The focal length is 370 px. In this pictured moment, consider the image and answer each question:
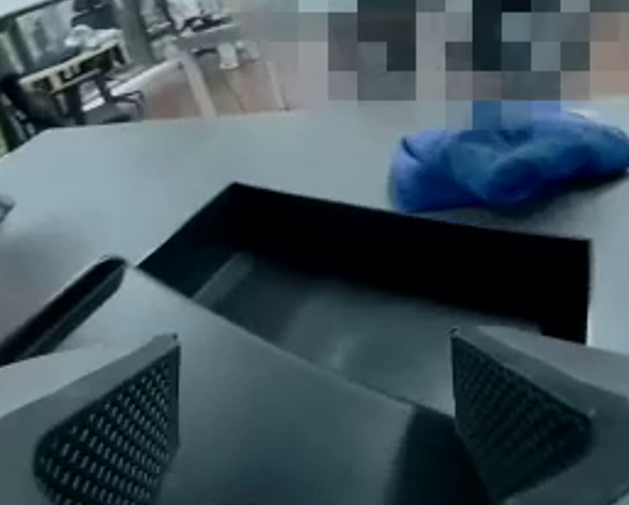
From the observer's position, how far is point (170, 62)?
351.3 centimetres

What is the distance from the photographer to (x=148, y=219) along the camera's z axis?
382 mm

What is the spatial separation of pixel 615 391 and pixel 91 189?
556mm

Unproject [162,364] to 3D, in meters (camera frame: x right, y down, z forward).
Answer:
(-0.034, 0.027, 0.084)

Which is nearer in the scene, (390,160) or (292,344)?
(292,344)

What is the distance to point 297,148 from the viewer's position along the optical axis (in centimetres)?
42.3

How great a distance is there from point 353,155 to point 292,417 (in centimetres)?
30.4

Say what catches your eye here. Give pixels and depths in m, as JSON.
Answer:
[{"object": "tray", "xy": [373, 261], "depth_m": 0.263}]

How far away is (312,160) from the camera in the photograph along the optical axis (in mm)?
399

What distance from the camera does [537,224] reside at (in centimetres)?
25.6

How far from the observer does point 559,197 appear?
0.880 ft

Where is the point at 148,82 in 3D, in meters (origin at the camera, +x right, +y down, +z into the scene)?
(-1.753, -1.685, 3.328)

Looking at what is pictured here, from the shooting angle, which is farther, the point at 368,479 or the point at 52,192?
the point at 52,192

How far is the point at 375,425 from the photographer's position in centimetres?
12.7

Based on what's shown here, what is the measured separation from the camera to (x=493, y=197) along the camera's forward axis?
25.8 cm

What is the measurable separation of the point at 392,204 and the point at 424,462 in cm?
23.0

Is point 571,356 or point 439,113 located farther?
point 439,113

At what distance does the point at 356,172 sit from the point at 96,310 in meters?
0.262
